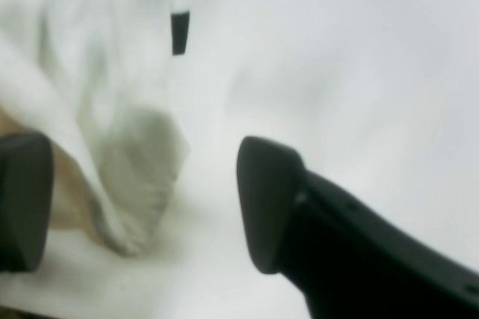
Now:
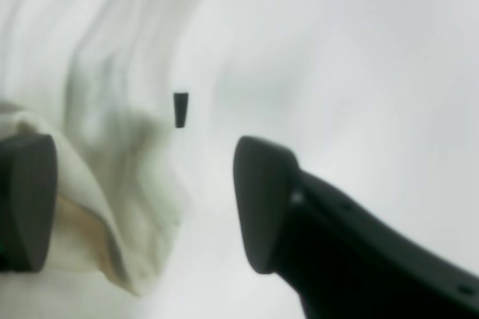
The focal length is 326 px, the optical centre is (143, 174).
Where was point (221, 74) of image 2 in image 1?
out of view
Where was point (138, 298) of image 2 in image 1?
[126, 259]
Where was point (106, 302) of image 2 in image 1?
[92, 264]
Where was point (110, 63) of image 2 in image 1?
out of view
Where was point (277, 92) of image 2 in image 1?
[297, 15]
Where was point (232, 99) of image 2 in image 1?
[242, 23]
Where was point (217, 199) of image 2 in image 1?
[221, 146]
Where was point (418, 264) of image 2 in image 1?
on the gripper
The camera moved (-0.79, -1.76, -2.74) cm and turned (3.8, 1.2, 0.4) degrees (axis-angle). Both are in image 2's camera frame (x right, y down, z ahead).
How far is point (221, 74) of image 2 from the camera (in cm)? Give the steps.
In image 1: out of view, so can't triangulate
Depth by eye ~ 17.9 cm
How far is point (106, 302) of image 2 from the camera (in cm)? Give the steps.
In image 1: (92, 264)
Lens distortion: small
With the camera's turn undone = (92, 264) rotated by (-3.8, -1.2, -0.4) degrees = (85, 288)
Shift in x = 85 - 106 = -21 px
Pixels from centre = 85 - 143 = -58 px
Depth = (focal length * move right - pixels from centre * move ahead) / shift = (326 * (-0.79) - (-58) * (-2.74)) / (-21) = (-257.54 - 158.92) / (-21) = -416.46 / (-21) = 19.8 cm
